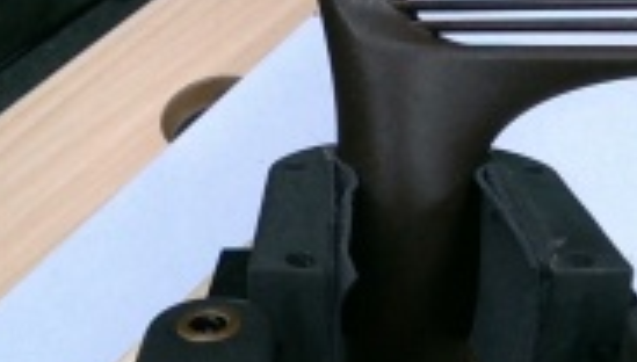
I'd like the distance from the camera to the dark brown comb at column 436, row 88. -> roughly 9.9 cm
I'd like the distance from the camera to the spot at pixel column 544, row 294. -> roughly 7.8 cm
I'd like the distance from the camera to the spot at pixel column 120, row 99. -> roughly 35.1 cm
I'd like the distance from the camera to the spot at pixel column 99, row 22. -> roughly 140.0 cm
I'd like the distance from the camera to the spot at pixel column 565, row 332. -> roughly 7.9 cm
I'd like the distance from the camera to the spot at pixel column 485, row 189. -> roughly 9.6 cm
